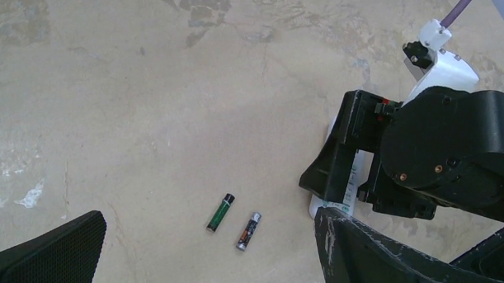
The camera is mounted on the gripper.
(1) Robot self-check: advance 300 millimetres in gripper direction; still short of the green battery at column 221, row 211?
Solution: No.
